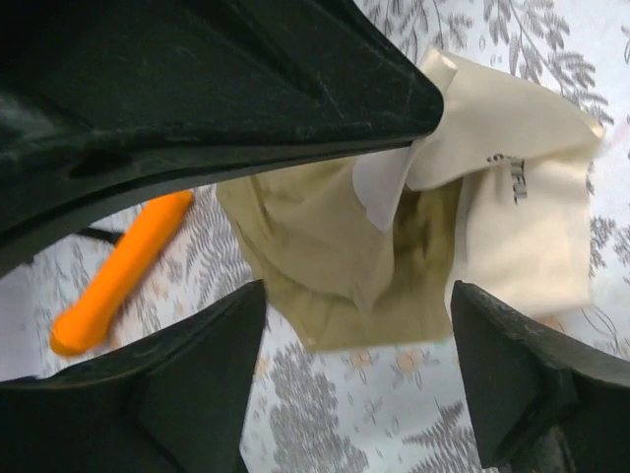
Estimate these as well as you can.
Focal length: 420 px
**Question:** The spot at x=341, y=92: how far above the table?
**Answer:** Measured up from the table, the spot at x=341, y=92 is at 168 mm.

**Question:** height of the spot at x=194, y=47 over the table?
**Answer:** The spot at x=194, y=47 is 194 mm above the table.

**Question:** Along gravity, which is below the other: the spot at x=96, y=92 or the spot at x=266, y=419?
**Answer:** Of the spot at x=96, y=92 and the spot at x=266, y=419, the spot at x=266, y=419 is lower.

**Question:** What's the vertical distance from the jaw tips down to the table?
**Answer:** The fingertips are 114 mm off the table.

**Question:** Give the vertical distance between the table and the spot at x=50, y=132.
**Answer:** The spot at x=50, y=132 is 216 mm above the table.

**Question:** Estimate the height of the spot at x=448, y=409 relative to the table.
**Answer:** Measured up from the table, the spot at x=448, y=409 is at 0 mm.

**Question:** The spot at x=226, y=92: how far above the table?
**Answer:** Measured up from the table, the spot at x=226, y=92 is at 189 mm.

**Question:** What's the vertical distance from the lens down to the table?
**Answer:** The lens's height over the table is 240 mm.

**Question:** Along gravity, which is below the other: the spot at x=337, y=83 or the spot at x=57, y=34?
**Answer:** Of the spot at x=337, y=83 and the spot at x=57, y=34, the spot at x=337, y=83 is lower.

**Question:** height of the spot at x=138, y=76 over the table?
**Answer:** The spot at x=138, y=76 is 203 mm above the table.

